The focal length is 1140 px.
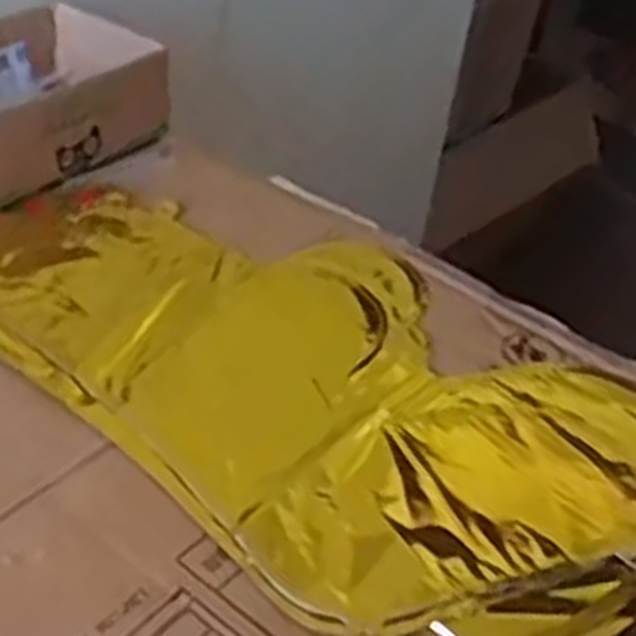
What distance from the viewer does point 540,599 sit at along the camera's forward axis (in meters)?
0.56

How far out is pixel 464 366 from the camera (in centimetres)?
69.7

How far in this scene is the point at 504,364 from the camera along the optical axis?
0.70 meters

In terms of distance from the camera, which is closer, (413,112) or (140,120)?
(140,120)

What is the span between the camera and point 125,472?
22.93 inches

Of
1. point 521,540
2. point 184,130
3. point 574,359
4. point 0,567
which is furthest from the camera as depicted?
point 184,130

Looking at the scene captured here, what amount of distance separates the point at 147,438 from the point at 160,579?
86 millimetres

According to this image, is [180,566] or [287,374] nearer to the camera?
[180,566]

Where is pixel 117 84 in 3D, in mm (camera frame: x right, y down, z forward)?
(-142, -166, 796)

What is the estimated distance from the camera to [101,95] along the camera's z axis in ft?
2.58

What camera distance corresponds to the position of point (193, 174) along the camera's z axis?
845mm

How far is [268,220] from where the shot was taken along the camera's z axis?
2.683 ft

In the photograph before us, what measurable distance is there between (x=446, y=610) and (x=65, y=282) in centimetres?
30.3

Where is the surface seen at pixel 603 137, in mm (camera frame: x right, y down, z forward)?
(637, -405, 2599)

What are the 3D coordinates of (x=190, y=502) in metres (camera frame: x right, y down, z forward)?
(-0.064, 0.093, 0.573)

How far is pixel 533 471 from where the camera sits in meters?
0.64

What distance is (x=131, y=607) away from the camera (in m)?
0.52

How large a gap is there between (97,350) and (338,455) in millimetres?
155

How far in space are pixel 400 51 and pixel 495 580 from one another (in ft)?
4.00

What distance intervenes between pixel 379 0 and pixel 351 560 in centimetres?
118.6

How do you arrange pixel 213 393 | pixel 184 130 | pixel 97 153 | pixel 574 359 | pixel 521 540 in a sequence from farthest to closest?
pixel 184 130 > pixel 97 153 > pixel 574 359 > pixel 213 393 > pixel 521 540

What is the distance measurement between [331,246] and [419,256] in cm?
6.2

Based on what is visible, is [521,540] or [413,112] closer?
[521,540]
